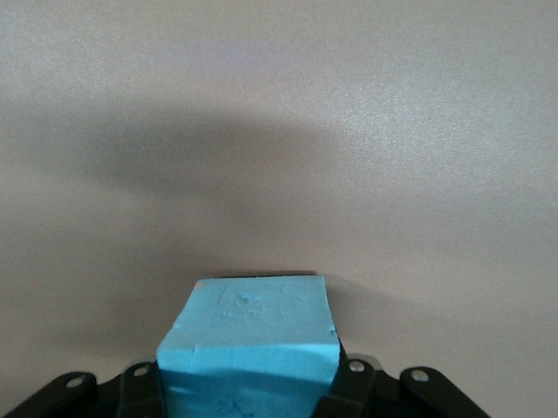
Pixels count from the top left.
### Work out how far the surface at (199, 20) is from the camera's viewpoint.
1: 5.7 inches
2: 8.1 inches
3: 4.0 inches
1

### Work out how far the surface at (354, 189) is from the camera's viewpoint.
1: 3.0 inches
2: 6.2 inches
2

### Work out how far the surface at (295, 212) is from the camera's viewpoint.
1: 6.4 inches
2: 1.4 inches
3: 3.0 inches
1

